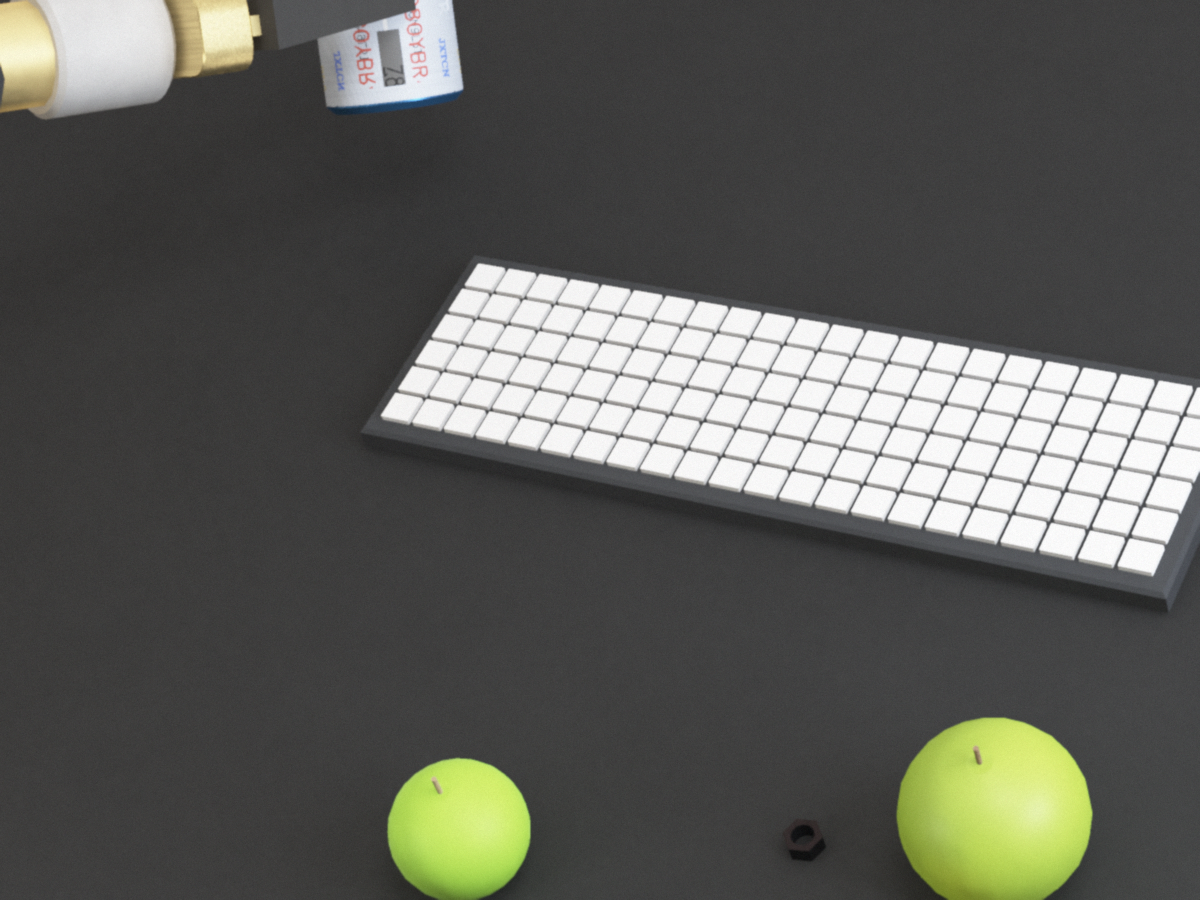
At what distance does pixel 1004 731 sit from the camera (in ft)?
4.138

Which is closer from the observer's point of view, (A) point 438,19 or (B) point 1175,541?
(B) point 1175,541

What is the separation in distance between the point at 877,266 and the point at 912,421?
0.129m

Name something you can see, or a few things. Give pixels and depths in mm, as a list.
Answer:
- nut (801,831): 1336 mm

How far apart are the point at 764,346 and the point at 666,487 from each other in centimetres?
9.6

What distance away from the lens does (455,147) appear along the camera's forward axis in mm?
1712

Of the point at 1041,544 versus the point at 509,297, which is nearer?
the point at 1041,544

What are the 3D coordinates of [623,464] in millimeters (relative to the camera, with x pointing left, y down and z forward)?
(-12, 7, 1492)

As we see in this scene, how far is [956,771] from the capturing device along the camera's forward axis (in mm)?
1250

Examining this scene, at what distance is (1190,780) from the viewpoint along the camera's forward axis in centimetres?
130.7

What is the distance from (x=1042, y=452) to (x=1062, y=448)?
0.034 feet

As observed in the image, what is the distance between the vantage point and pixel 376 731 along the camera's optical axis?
4.727 ft

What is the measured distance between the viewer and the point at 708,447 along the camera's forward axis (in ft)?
4.873

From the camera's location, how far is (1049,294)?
4.986ft

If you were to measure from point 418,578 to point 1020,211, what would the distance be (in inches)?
14.34

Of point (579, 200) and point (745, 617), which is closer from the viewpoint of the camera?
point (745, 617)

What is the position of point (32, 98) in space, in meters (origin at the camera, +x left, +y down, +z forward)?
(0.279, -0.173, 1.495)

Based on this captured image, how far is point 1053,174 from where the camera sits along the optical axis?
1576mm
